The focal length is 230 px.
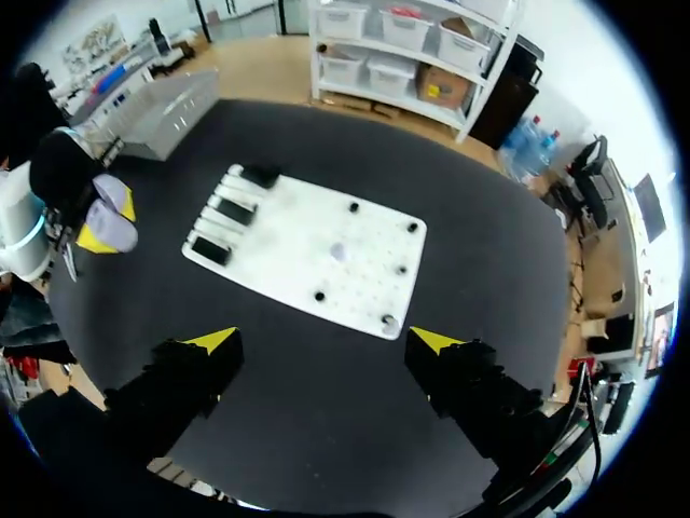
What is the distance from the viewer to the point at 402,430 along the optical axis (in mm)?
206

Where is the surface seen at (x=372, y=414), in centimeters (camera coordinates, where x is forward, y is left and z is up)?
(21.4, -4.8, -19.0)

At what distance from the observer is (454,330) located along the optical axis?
0.246 meters

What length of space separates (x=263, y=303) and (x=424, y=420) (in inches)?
9.81

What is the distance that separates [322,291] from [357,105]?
165.0cm

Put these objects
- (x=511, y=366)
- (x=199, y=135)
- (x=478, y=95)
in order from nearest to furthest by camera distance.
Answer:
(x=511, y=366)
(x=199, y=135)
(x=478, y=95)

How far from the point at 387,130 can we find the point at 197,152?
0.345 metres

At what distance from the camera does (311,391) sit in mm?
223

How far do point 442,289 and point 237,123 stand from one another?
1.465 feet

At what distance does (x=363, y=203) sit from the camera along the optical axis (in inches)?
11.48

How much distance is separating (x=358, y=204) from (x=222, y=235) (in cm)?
17.9

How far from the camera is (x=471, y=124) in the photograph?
119.9cm

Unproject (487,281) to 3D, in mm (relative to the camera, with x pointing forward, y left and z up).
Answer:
(267, -221, -42)

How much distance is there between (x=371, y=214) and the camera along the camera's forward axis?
28.7cm

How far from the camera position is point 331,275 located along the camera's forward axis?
26.1cm

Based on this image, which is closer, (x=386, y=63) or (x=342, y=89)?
(x=386, y=63)

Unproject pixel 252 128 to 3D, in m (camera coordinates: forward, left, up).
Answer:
(0.354, 0.143, 0.223)

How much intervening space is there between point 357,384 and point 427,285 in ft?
0.479

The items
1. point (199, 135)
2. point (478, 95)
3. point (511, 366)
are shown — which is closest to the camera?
point (511, 366)

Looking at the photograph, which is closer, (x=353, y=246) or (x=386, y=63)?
(x=353, y=246)

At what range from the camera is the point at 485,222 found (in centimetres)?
29.6

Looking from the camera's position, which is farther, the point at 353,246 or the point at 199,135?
the point at 199,135

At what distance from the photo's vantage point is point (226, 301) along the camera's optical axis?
252 millimetres
